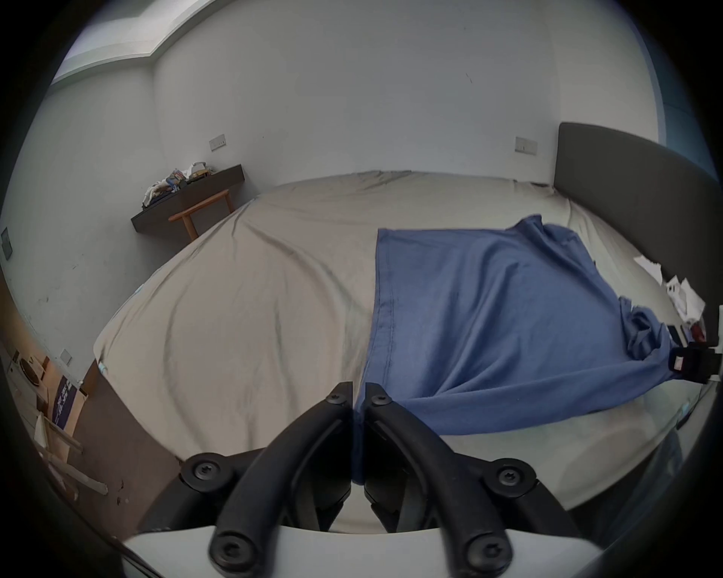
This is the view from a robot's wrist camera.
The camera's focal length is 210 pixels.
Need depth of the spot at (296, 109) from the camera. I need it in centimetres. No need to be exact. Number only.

102

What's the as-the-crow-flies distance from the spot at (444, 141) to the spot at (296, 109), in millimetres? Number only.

961

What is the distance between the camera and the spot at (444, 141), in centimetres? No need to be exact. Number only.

104

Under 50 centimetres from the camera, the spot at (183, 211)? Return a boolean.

False

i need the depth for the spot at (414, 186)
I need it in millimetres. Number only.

893

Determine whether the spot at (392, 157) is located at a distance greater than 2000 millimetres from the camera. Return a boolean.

False

